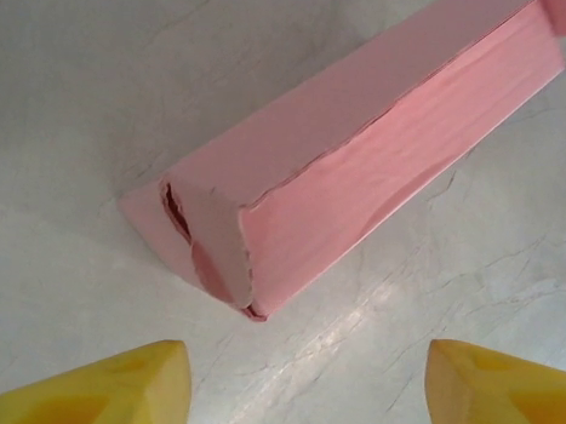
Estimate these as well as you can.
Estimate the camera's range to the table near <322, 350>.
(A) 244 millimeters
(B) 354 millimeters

(A) 244 millimeters

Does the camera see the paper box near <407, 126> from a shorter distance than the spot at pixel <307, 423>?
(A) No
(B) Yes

(B) Yes

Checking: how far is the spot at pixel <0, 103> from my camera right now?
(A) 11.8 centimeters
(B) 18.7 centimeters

(B) 18.7 centimeters

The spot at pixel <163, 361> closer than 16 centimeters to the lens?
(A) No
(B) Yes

(B) Yes

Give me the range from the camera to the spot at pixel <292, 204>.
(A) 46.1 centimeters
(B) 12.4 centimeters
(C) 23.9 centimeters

(B) 12.4 centimeters

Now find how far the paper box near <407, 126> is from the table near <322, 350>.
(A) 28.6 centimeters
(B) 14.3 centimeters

(B) 14.3 centimeters

